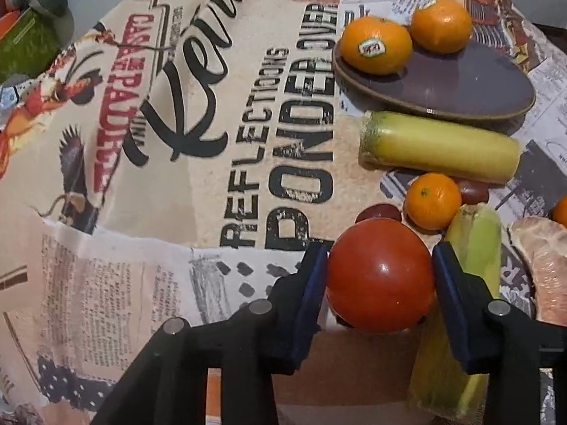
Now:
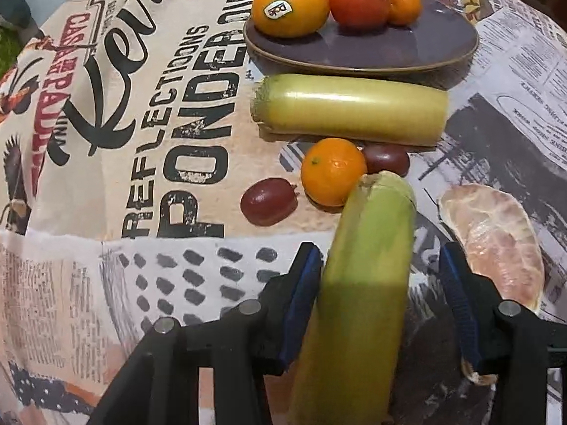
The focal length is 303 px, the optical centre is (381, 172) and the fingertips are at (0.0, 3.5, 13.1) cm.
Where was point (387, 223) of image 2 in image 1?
[488, 245]
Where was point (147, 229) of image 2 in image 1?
[252, 240]
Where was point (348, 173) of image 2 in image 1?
[450, 203]
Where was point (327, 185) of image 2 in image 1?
[435, 213]
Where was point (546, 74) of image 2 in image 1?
out of view
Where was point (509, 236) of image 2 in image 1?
[563, 257]
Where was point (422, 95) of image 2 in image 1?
[501, 141]
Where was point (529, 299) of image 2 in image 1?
out of view
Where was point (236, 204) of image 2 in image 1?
[347, 223]
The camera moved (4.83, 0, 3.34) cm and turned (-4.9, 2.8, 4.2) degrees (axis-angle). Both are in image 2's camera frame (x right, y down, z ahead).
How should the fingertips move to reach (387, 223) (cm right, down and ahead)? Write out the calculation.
In image 1: (488, 245)
Lens distortion: too large to triangulate
Estimated depth: about 11.9 cm
Right of the camera = (x - centre x) * depth / focal length = (387 - 381) * 11.9 / 303 = 0.2 cm
Down from the camera = (y - centre y) * depth / focal length = (223 - 172) * 11.9 / 303 = 2.0 cm
From the fingertips = (right, down, depth) - fingertips = (0.2, 2.0, 11.9) - (0.0, 3.5, 13.1) = (0.2, -1.5, -1.2) cm
Would the fingertips close on that exact spot? maybe
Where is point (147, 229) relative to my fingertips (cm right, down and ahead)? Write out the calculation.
In image 1: (252, 240)
Lens distortion: too large to triangulate
Estimated depth: about 12.7 cm
Right of the camera: about -12.8 cm
Down from the camera: about 3.1 cm
From the fingertips = (right, down, depth) - fingertips = (-12.8, 3.1, 12.7) - (0.0, 3.5, 13.1) = (-12.8, -0.4, -0.4) cm
Would the fingertips close on that exact spot? no
